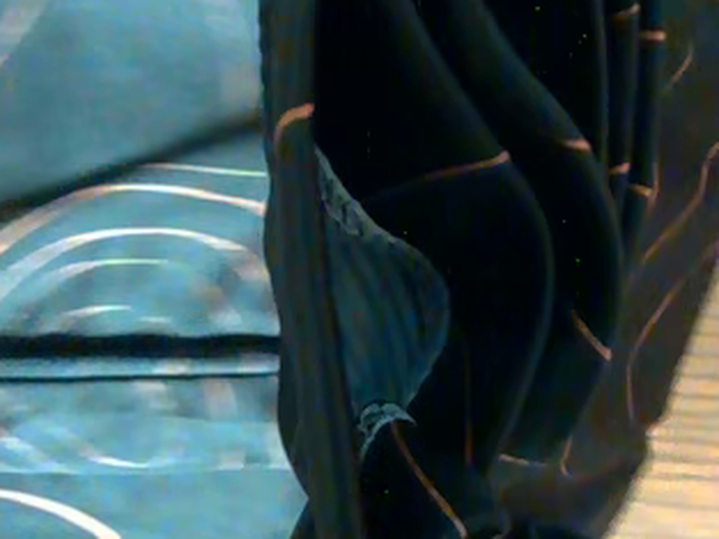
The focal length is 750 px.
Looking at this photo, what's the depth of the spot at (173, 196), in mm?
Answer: The spot at (173, 196) sits about 169 mm away.
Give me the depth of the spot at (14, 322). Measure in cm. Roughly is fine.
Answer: I'd estimate 18 cm.
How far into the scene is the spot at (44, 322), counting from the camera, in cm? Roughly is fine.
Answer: Roughly 18 cm.
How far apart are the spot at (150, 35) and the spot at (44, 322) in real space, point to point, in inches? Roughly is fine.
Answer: My estimate is 3 in.
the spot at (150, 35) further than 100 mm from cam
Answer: yes
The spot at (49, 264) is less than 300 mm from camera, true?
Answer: yes
